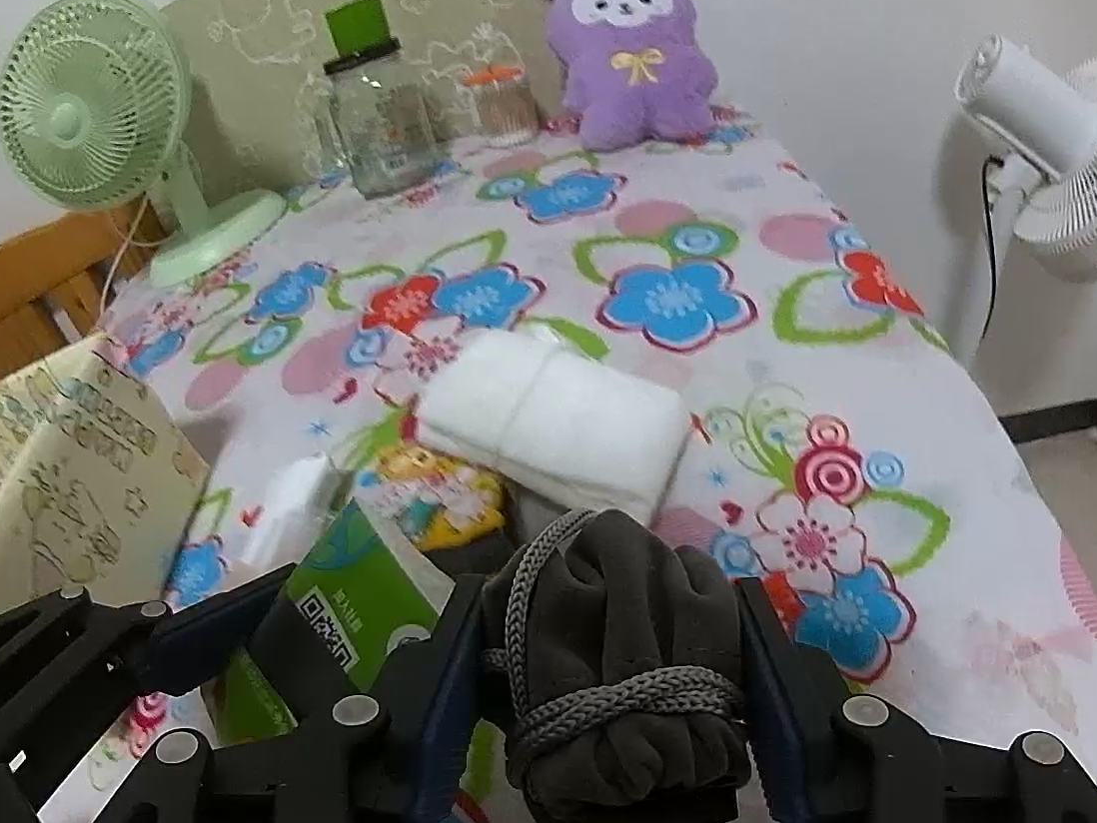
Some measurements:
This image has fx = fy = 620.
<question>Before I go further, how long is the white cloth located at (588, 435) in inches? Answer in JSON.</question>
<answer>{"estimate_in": 4}</answer>
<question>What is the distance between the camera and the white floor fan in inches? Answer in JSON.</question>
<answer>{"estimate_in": 17}</answer>
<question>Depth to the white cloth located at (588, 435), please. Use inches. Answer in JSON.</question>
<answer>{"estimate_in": 8}</answer>
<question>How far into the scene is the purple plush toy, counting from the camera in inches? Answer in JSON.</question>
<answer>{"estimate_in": 17}</answer>
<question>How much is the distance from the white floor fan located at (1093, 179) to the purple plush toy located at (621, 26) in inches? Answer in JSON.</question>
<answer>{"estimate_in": 19}</answer>
